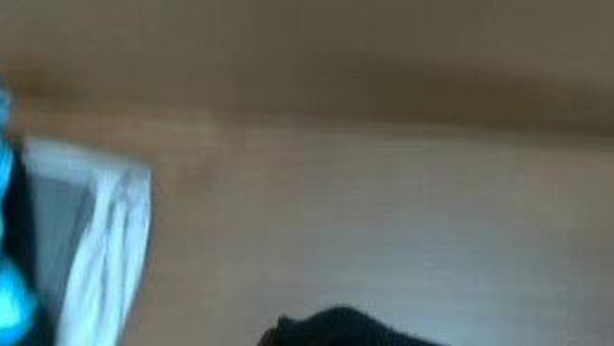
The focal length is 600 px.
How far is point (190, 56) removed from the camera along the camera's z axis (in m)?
0.501

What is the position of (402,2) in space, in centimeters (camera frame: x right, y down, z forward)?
(6.8, -12.1, 42.0)

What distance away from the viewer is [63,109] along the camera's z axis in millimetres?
583

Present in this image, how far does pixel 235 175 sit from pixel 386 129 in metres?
0.153

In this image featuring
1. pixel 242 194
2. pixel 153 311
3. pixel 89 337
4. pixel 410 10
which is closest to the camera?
pixel 410 10

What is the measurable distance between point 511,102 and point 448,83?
0.068m

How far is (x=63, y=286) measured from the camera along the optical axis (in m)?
0.445

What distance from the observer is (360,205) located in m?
0.550

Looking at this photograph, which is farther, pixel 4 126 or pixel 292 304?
pixel 4 126

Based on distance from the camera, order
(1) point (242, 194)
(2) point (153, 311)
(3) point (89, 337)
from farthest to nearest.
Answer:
(1) point (242, 194) > (2) point (153, 311) > (3) point (89, 337)

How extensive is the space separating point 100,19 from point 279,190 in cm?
21.3

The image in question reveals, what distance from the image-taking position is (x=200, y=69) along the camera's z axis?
1.701 feet

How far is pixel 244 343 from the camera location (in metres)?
0.496

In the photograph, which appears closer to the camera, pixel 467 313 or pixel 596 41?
pixel 596 41

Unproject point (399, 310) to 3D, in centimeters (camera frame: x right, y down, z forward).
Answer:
(7.8, 11.6, 51.1)

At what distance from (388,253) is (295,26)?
0.214 m

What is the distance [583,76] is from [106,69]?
16.17 inches

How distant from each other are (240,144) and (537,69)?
273 mm

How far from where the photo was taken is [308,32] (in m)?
0.460

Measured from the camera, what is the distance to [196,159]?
1.854 ft

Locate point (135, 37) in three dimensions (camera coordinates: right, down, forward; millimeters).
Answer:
(-139, -110, 481)

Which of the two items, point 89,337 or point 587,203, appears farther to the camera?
point 587,203

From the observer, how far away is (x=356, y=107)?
0.561m
